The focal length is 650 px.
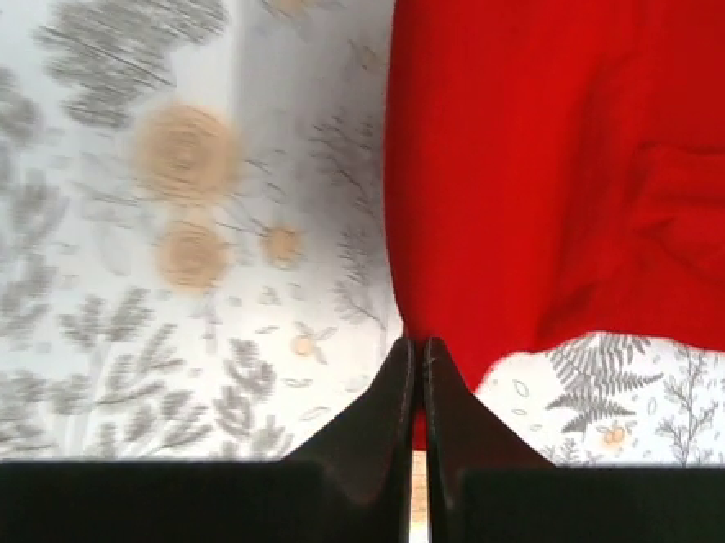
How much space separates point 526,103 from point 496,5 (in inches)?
1.78

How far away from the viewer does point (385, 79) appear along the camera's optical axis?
28.7 cm

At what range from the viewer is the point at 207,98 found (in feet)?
0.887

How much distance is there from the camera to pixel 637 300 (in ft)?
1.105

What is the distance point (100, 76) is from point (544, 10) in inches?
7.34

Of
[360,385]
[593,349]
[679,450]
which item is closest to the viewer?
[360,385]

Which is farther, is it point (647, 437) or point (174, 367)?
point (647, 437)

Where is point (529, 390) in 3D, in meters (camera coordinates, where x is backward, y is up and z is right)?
(-0.340, -0.064, 0.090)

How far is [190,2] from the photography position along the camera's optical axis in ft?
0.858

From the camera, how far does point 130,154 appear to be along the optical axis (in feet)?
0.878

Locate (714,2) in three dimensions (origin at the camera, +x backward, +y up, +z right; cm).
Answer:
(-31.6, 14.1, 18.3)

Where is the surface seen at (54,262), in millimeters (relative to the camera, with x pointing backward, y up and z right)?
(-269, 4, -122)

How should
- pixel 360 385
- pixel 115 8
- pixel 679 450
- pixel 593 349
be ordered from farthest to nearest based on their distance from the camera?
1. pixel 679 450
2. pixel 593 349
3. pixel 360 385
4. pixel 115 8

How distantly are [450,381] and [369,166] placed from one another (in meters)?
0.193

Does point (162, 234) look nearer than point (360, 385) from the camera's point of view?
Yes

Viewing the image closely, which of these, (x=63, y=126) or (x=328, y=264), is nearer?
(x=63, y=126)

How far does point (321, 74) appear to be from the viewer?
280 millimetres

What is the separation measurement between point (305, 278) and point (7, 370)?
12.5cm

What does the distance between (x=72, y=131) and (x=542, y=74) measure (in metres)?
0.199

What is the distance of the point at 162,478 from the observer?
0.035 m

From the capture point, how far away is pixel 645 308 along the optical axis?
0.340 m

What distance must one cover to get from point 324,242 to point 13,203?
4.85 inches

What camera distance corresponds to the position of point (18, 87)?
9.98 inches
